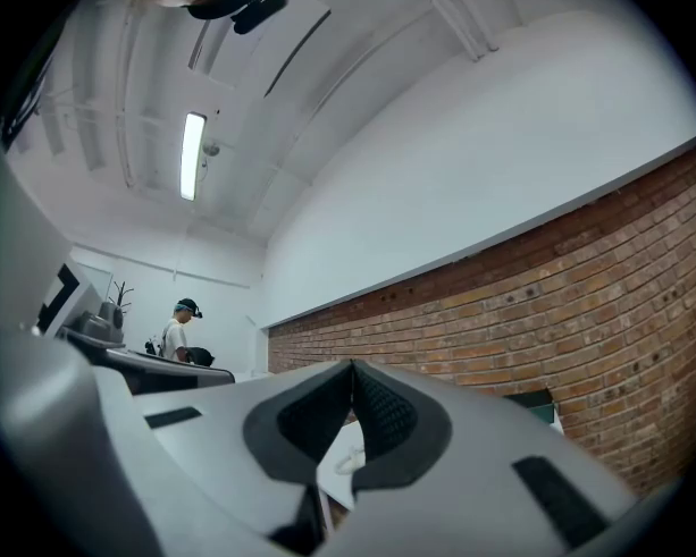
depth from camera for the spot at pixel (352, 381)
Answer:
~103 mm
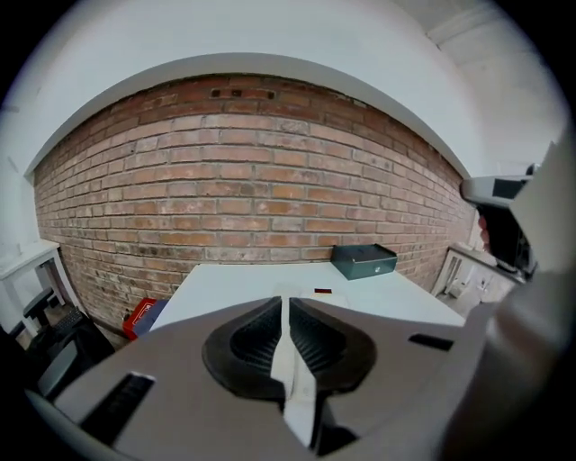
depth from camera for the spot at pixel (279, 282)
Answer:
~425 mm
